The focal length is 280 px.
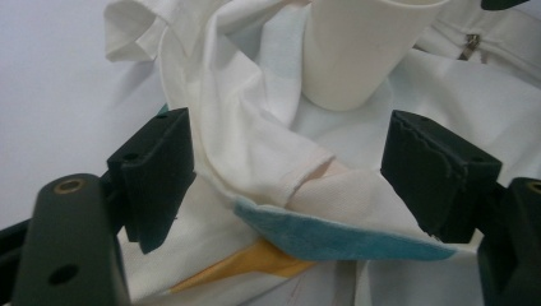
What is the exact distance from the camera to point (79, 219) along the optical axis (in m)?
0.060

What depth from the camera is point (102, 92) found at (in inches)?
8.58

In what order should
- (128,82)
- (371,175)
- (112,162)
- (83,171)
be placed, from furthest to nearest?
(128,82) > (83,171) > (371,175) > (112,162)

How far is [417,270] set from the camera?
0.564 feet

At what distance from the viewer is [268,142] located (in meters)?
0.135

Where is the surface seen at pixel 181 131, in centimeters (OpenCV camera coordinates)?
(-3.1, -0.8, 9.8)

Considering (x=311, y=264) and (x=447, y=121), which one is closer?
(x=311, y=264)

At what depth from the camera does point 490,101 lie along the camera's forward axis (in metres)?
0.200

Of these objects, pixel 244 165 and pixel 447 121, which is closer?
pixel 244 165

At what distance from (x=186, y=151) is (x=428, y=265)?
0.165 m

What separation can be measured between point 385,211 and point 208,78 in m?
0.119

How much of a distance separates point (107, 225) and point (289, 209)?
0.073m

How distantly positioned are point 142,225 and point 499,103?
0.242 metres

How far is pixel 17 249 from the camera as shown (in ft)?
0.206

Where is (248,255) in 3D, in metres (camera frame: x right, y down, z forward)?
(-0.012, 0.057, 0.153)

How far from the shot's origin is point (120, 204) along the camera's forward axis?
74mm

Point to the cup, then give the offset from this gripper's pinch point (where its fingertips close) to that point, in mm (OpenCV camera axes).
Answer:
(364,51), offset (50, -54, 53)

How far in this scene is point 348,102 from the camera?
0.207 meters
